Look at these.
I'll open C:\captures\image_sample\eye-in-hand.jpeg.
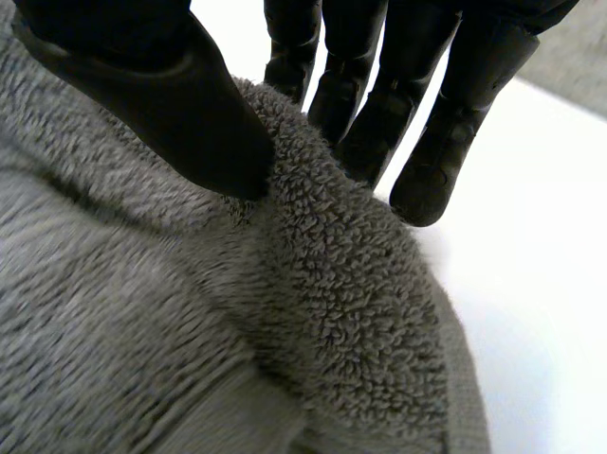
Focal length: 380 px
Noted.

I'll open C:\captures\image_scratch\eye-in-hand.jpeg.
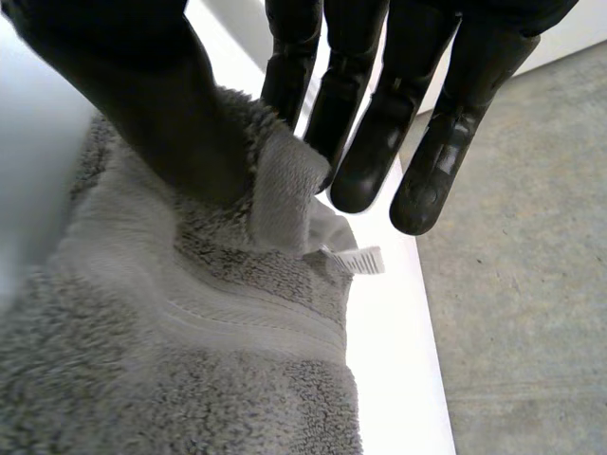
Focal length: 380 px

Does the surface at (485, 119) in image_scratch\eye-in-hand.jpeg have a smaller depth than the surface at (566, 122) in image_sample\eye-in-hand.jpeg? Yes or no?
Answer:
no
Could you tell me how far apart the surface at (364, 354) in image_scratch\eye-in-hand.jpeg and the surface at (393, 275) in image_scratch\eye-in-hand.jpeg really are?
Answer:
16.0 cm
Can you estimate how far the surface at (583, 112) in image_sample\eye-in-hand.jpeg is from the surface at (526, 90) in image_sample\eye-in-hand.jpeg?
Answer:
7.1 cm
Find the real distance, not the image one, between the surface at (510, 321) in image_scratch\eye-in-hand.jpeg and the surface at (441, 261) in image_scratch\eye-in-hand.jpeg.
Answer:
13.7 cm
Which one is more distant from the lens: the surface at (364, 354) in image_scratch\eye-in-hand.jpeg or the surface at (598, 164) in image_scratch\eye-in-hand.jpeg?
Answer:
the surface at (598, 164) in image_scratch\eye-in-hand.jpeg
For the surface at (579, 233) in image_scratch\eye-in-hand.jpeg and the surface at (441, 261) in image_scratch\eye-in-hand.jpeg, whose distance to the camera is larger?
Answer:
the surface at (441, 261) in image_scratch\eye-in-hand.jpeg
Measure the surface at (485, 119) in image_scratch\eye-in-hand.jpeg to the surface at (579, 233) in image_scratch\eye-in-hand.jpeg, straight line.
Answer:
24.0 cm
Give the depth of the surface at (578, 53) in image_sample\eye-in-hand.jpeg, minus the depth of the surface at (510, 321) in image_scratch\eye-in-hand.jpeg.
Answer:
-10.1 cm
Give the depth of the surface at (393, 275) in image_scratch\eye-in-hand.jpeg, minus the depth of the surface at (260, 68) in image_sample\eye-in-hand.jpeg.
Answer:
9.3 cm
